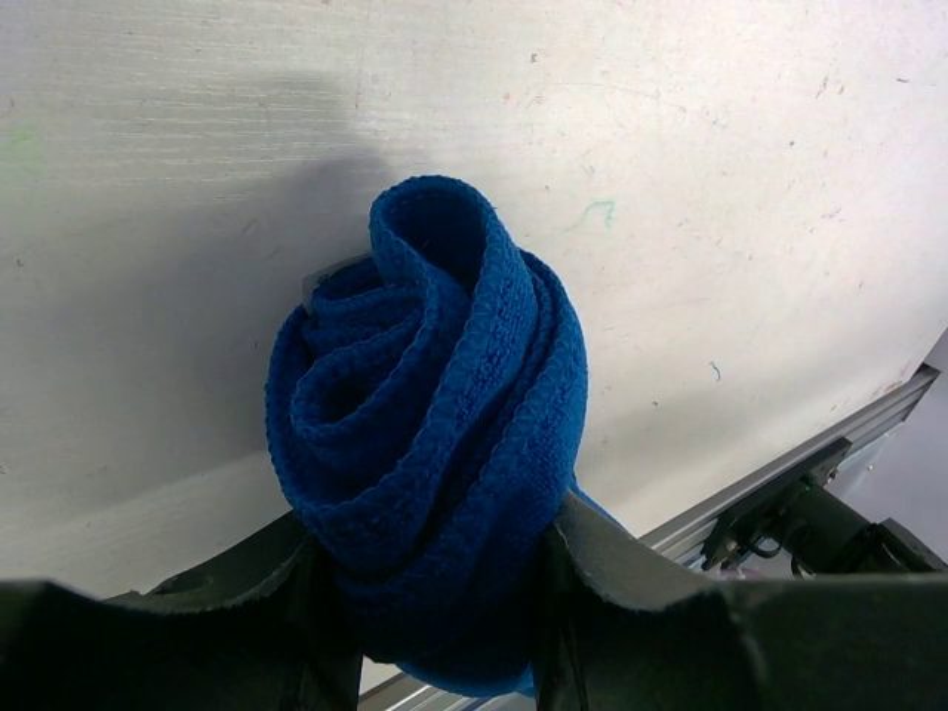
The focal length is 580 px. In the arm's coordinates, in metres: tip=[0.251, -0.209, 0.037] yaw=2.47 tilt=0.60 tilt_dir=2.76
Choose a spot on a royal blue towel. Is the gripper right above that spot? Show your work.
Royal blue towel: pixel (425, 393)
Going straight down, the gripper lands at: (399, 392)
Error right in the image ≈ -0.020 m (measured in the arm's xy plane; from this camera angle, the point appears right of the landing spot)
Error up in the image ≈ 0.051 m
Image right, in the arm's axes = (cos(yaw), sin(yaw)) = (cos(2.47), sin(2.47)) = (-0.783, 0.622)
Image up, in the arm's axes = (-sin(yaw), cos(yaw)) = (-0.622, -0.783)
Move = error right · image right + error up · image up = -0.020 · (-0.783, 0.622) + 0.051 · (-0.622, -0.783) = (-0.016, -0.052) m
Goal = tip + move = (0.251, -0.209) + (-0.016, -0.052) = (0.235, -0.261) m
Length of the move = √((-0.016)² + (-0.052)²) = 0.054 m
Lined up (within 0.02 m)? 0.054 ≥ 0.02, so no
